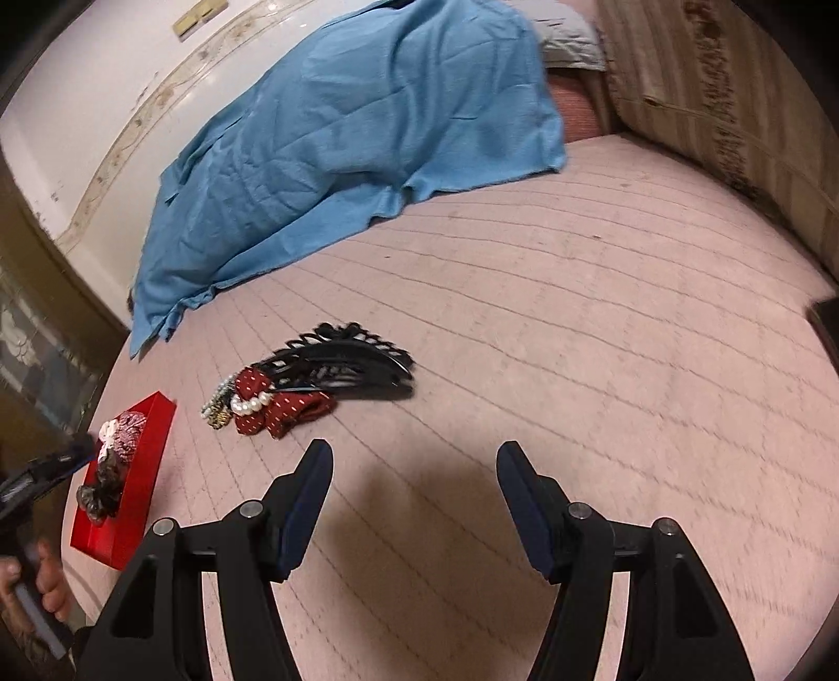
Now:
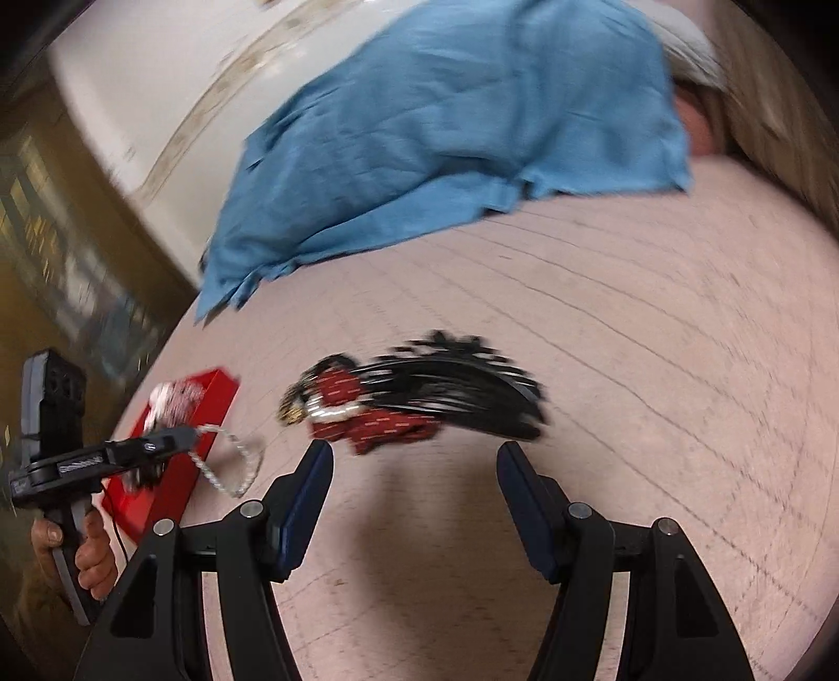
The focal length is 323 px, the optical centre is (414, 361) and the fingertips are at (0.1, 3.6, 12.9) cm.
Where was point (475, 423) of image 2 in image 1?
[361, 393]
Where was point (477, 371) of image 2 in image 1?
[357, 348]
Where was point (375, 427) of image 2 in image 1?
[279, 408]
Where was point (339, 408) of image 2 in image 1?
[252, 401]
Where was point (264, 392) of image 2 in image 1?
[197, 408]
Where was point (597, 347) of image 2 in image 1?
[461, 316]
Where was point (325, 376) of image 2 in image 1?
[240, 376]
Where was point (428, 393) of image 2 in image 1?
[320, 374]
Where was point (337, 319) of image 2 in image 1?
[252, 333]
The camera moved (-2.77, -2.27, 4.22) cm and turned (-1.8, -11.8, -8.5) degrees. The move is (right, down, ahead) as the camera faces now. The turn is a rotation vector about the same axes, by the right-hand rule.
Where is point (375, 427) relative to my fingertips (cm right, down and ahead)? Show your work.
In image 1: (279, 408)
Lens distortion: small
With the camera's turn undone = (279, 408) rotated by (1.8, 11.8, 8.5) degrees = (348, 381)
Disparity in y = 381 - 427 = -46 px
Pixels from centre = 381 - 361 = 20 px
Depth = (focal length × move down - pixels from centre × move ahead) / disparity = (323 × (-2.27) - 20 × 4.22) / (-46) = (-733.21 - 84.4) / (-46) = -817.61 / (-46) = 17.8 cm
Right of the camera = (x - centre x) × depth / focal length = (375 - 414) × 17.8 / 323 = -2.1 cm
Down from the camera = (y - centre y) × depth / focal length = (427 - 361) × 17.8 / 323 = 3.6 cm
From the fingertips = (right, down, depth) - fingertips = (-2.1, 3.6, 17.8) - (0.1, 3.6, 12.9) = (-2.2, 0.0, 4.9) cm
Between the fingers? no
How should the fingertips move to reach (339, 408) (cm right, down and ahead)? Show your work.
In image 1: (252, 401)
Lens distortion: small
With the camera's turn undone = (252, 401) rotated by (1.8, 11.8, 8.5) degrees = (326, 370)
Disparity in y = 370 - 408 = -38 px
Pixels from centre = 370 - 361 = 9 px
Depth = (focal length × move down - pixels from centre × move ahead) / disparity = (323 × (-2.27) - 9 × 4.22) / (-38) = (-733.21 - 37.98) / (-38) = -771.19 / (-38) = 20.3 cm
Right of the camera = (x - centre x) × depth / focal length = (339 - 414) × 20.3 / 323 = -4.7 cm
Down from the camera = (y - centre y) × depth / focal length = (408 - 361) × 20.3 / 323 = 3.0 cm
From the fingertips = (right, down, depth) - fingertips = (-4.7, 3.0, 20.3) - (0.1, 3.6, 12.9) = (-4.8, -0.6, 7.4) cm
Between the fingers? no
